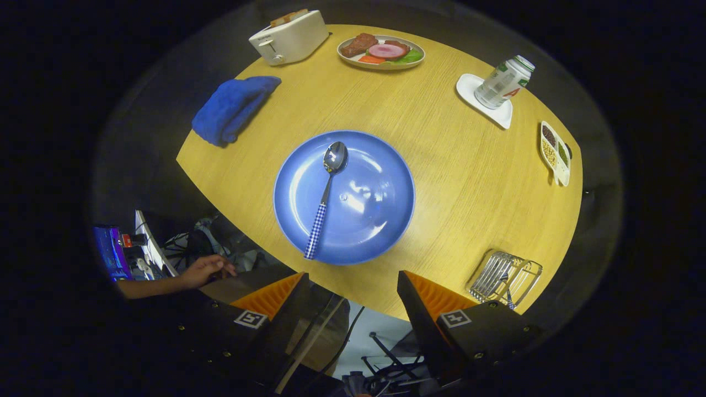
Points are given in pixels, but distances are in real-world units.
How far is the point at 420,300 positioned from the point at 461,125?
29.9 centimetres

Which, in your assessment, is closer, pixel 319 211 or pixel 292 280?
pixel 292 280

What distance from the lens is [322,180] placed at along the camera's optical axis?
242mm

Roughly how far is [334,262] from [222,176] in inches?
10.34

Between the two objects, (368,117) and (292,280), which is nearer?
(292,280)

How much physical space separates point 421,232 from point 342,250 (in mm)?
113

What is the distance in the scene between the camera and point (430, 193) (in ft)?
0.799

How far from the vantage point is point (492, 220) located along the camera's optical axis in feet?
0.776

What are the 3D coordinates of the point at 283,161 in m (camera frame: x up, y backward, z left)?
(0.078, -0.252, 0.114)

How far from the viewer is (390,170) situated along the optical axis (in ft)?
0.763

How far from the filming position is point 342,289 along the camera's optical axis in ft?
0.814

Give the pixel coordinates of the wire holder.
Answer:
[504, 275]

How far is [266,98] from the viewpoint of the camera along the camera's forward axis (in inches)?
9.89

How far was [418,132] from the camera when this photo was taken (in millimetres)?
244

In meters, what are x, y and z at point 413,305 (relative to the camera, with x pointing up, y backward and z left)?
(-0.078, -0.101, -0.038)

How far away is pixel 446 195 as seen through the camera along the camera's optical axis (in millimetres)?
242

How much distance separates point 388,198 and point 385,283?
0.473 feet

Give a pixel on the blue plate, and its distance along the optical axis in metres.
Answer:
[386, 231], 0.233 metres
